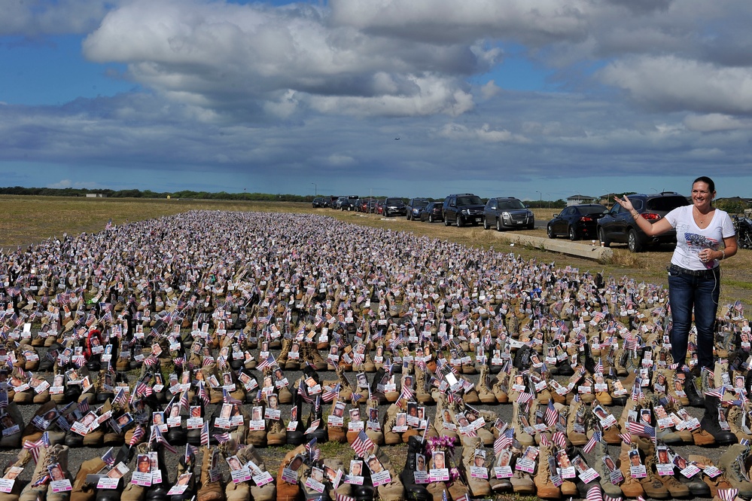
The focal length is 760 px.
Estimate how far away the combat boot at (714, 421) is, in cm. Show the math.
Edges: (705, 395), (727, 445)
Real span ≈ 41.7 cm
Span in the image = sqrt((727 - 705)^2 + (445 - 395)^2) = 55 px
Distance from the camera = focal length * real span / span in the image = 760 * 41.7 / 55 = 576.2 cm
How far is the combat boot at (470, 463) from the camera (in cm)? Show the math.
Edges: (469, 437), (480, 496)
Real span ≈ 38.8 cm
Span in the image = sqrt((480 - 469)^2 + (496 - 437)^2) = 60 px
Distance from the camera = focal length * real span / span in the image = 760 * 38.8 / 60 = 491.5 cm
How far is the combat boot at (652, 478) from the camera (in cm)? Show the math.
Edges: (639, 438), (658, 499)
Real span ≈ 40.4 cm
Span in the image = sqrt((658 - 639)^2 + (499 - 438)^2) = 64 px
Distance from the camera = focal length * real span / span in the image = 760 * 40.4 / 64 = 479.8 cm
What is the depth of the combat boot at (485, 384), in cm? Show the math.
Edges: (482, 365), (491, 404)
Real span ≈ 36.0 cm
Span in the image = sqrt((491 - 482)^2 + (404 - 365)^2) = 40 px
Distance from the camera = focal length * real span / span in the image = 760 * 36.0 / 40 = 684.0 cm
